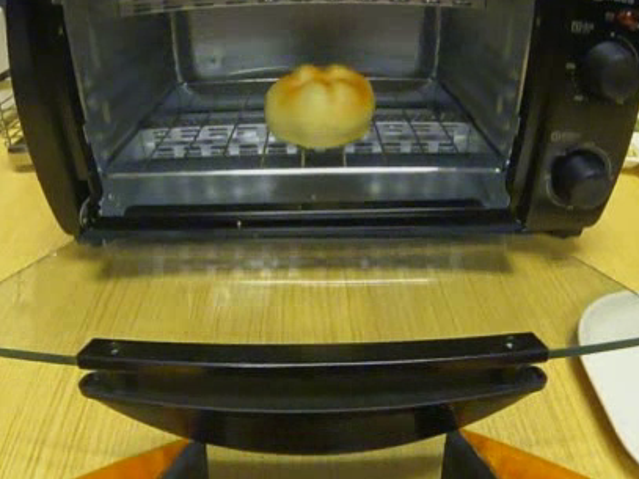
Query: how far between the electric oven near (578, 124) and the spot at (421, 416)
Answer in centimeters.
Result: about 18.8 cm
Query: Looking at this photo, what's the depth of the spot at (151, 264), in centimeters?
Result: about 27.8 cm
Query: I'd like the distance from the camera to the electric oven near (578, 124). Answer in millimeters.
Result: about 221 mm
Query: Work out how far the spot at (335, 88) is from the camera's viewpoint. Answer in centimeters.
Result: about 26.4 cm
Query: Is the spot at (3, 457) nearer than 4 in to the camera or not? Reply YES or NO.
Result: NO
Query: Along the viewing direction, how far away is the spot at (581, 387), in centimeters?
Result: about 19.4 cm
